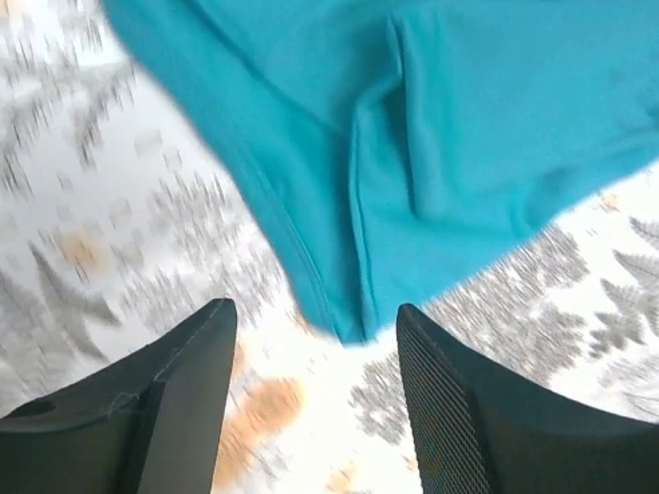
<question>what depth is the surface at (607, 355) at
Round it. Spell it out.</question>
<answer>thirty-two centimetres</answer>
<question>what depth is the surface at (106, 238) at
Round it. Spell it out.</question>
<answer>twenty-two centimetres</answer>
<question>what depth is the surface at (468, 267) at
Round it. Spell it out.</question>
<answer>twenty-five centimetres</answer>
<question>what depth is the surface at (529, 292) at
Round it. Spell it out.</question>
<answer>twenty-nine centimetres</answer>
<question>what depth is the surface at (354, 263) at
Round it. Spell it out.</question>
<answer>twenty-four centimetres</answer>
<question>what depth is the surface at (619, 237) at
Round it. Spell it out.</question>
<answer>twenty-nine centimetres</answer>
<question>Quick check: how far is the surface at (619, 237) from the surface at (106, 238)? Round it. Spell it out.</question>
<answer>twenty-seven centimetres</answer>
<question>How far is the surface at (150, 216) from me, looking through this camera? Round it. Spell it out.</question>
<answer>twenty-two centimetres</answer>
